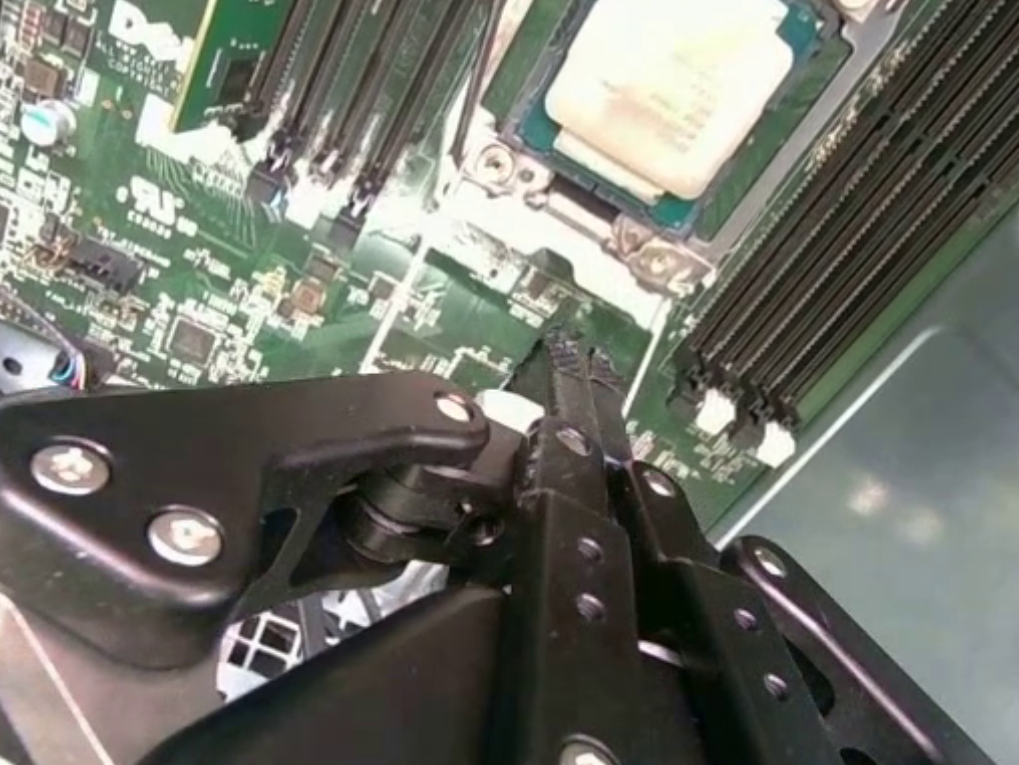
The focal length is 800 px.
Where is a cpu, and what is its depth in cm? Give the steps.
Pixel: (674, 67)
Edges: (590, 15), (757, 119)
Size in the image = sqrt((757 - 590)**2 + (119 - 15)**2) = 197 px
Physical size ~ 4.3 cm
Depth = focal length * physical size / size in the image = 800 * 4.3 / 197 = 17.5 cm
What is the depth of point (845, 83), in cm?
17.6
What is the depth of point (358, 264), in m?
0.206
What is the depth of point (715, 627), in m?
0.090
